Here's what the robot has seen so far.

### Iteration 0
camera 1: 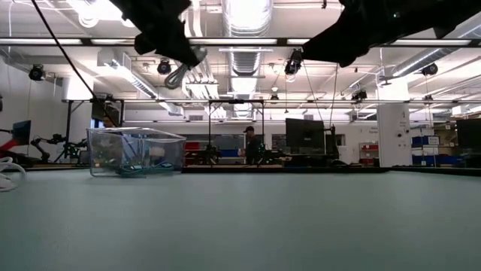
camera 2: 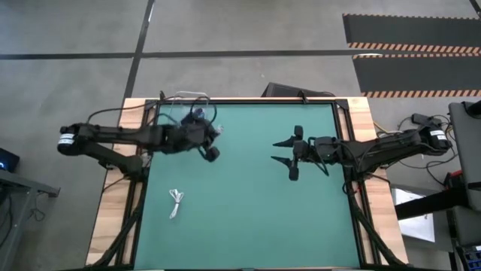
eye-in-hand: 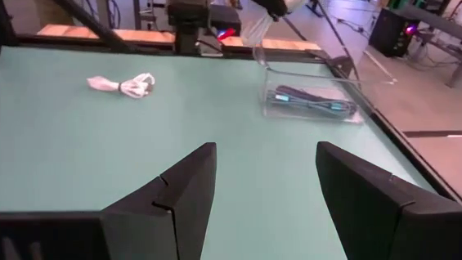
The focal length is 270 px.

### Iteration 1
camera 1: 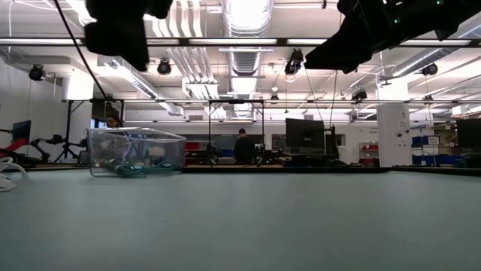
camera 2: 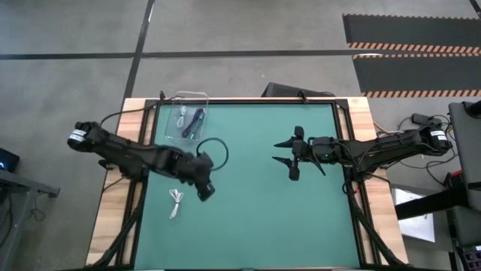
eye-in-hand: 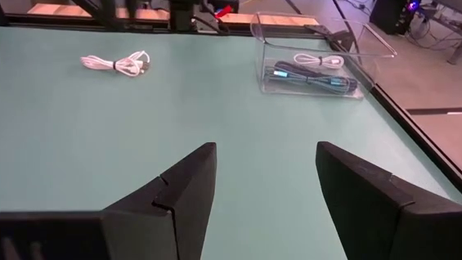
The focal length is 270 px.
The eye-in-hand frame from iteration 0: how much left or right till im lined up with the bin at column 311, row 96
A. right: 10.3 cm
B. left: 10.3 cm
A

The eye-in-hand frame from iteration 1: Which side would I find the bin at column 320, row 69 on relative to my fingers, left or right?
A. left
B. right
B

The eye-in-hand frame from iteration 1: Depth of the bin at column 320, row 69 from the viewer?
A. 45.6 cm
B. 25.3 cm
A

